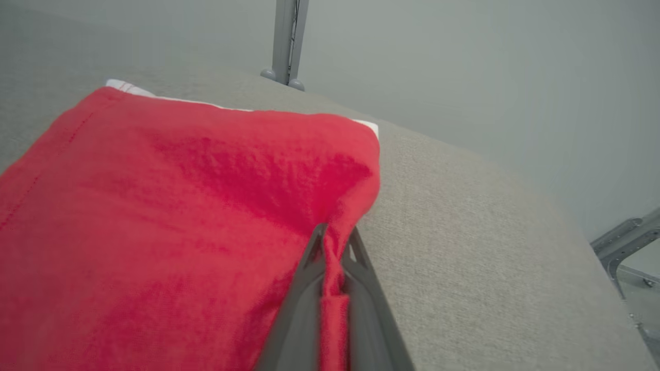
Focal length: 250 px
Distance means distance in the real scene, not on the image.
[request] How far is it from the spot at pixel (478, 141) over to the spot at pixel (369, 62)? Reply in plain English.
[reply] The direct distance between the spot at pixel (478, 141) and the spot at pixel (369, 62) works out to 31.2 cm.
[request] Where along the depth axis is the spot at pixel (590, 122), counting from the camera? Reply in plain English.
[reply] The depth of the spot at pixel (590, 122) is 50.7 cm.
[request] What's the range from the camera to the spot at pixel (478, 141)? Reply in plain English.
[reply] Seen from the camera, the spot at pixel (478, 141) lies at a depth of 59.8 cm.
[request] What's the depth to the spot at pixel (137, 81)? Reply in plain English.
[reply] Along the camera's viewing axis, the spot at pixel (137, 81) is 21.8 cm out.
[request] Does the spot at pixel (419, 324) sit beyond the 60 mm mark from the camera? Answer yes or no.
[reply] Yes.
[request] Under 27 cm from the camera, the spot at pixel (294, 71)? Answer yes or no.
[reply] No.
